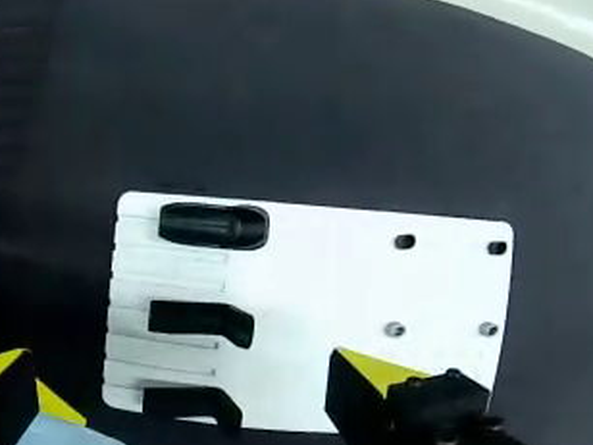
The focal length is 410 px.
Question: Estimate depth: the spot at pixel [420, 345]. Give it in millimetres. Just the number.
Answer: 273

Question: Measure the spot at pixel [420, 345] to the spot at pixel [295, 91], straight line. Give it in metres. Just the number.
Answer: 0.199

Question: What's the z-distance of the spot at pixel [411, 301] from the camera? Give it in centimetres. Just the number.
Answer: 27.4

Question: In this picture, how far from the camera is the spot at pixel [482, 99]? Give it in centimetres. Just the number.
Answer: 29.8

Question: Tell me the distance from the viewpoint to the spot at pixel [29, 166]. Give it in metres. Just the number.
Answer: 0.255

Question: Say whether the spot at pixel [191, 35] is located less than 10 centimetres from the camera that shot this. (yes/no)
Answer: No

